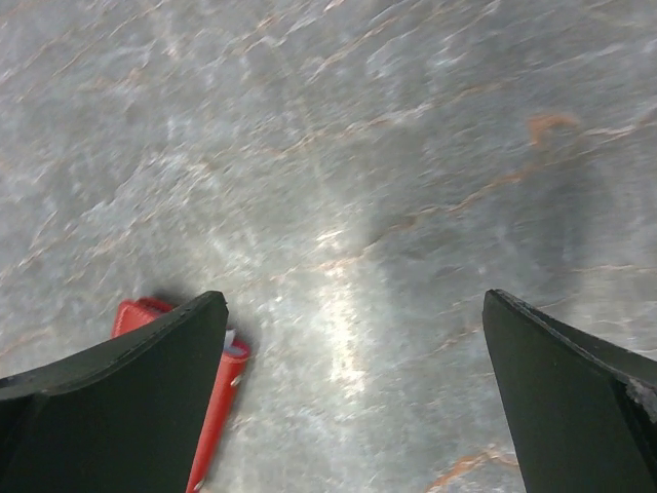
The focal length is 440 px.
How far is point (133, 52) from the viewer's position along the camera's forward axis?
0.252 m

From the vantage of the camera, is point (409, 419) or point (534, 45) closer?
point (534, 45)

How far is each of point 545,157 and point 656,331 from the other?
8.6cm

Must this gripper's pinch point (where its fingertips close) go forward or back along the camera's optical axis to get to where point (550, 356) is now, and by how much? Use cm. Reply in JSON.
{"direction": "back", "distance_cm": 5.4}

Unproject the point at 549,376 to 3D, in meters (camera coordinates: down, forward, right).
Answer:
(0.029, 0.096, 0.050)

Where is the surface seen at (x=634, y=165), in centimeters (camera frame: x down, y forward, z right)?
(-3.2, 17.0, 12.4)

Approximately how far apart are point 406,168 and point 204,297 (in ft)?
0.370

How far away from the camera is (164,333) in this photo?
105 mm

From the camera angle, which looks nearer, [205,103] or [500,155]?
[500,155]

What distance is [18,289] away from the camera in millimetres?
311

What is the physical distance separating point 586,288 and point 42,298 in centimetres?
32.3

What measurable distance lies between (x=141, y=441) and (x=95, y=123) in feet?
0.753

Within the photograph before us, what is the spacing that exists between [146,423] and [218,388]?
151mm

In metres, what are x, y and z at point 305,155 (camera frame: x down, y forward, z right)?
(-0.045, 0.222, -0.011)

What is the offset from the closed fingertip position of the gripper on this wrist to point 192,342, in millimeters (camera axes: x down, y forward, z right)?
(8, -28, -45)

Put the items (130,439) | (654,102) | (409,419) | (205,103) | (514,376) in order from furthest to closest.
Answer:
(205,103), (409,419), (654,102), (514,376), (130,439)

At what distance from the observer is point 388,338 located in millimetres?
218

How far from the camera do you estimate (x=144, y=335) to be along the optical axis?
0.104 meters

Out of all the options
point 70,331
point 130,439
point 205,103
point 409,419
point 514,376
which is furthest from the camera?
point 70,331

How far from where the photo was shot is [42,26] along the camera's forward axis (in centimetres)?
27.4

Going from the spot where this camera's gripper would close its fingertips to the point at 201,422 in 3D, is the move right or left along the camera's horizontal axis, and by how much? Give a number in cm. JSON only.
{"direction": "left", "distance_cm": 4.5}

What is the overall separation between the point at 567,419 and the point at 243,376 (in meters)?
0.194

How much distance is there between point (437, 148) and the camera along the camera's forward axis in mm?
198

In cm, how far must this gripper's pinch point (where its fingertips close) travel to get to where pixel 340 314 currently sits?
7.9

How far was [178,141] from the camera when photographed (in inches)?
9.79

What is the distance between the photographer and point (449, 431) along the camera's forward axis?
0.696ft

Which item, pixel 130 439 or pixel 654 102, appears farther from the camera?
pixel 654 102
